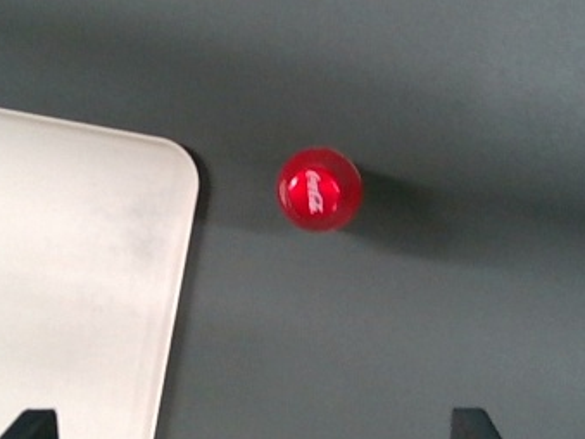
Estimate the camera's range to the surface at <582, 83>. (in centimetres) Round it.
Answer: 49 centimetres
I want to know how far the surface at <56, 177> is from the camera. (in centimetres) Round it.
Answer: 51 centimetres
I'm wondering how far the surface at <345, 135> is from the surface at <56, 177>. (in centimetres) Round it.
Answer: 23 centimetres
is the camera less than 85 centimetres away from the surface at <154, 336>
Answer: yes
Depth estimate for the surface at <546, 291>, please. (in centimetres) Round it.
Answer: 50 centimetres
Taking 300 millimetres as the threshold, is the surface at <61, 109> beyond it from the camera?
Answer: yes
